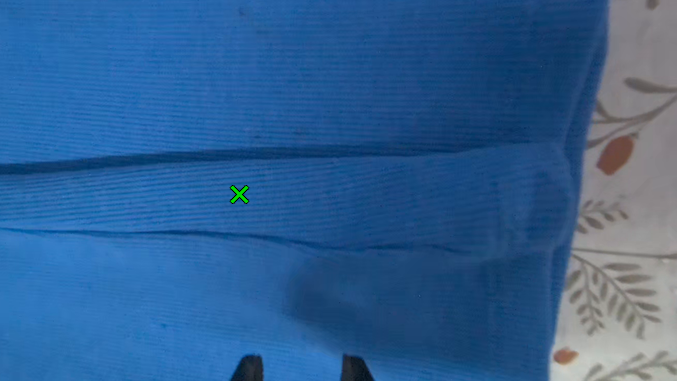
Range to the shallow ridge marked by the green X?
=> 4.2 inches
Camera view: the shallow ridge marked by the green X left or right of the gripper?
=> Left
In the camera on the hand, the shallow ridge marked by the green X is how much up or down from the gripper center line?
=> Up 1.4 inches
